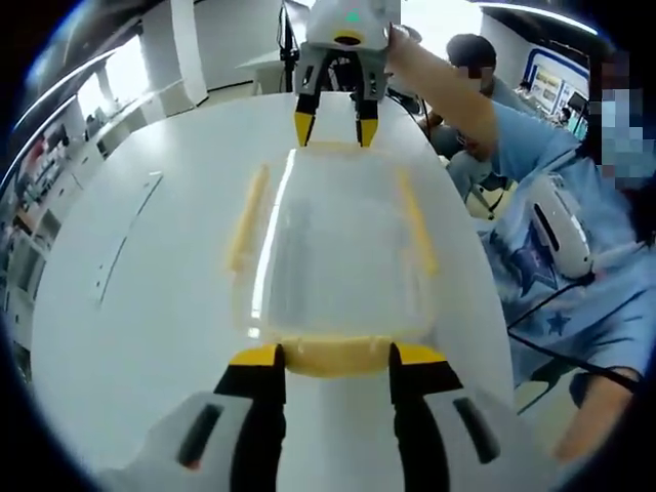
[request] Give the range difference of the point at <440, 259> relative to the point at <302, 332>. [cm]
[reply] 5.7cm.
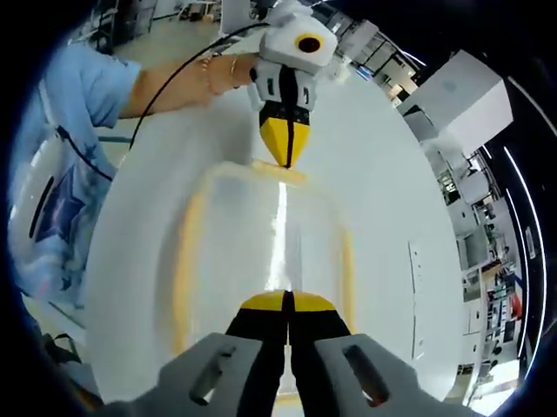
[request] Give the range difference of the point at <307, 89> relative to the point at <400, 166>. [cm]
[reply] -34.4cm.
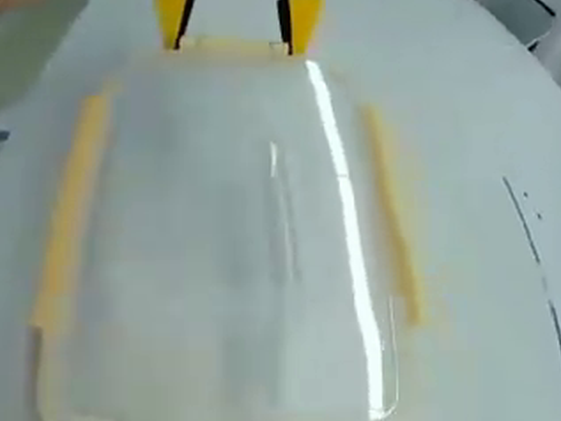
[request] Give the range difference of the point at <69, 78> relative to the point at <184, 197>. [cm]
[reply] 11.8cm.
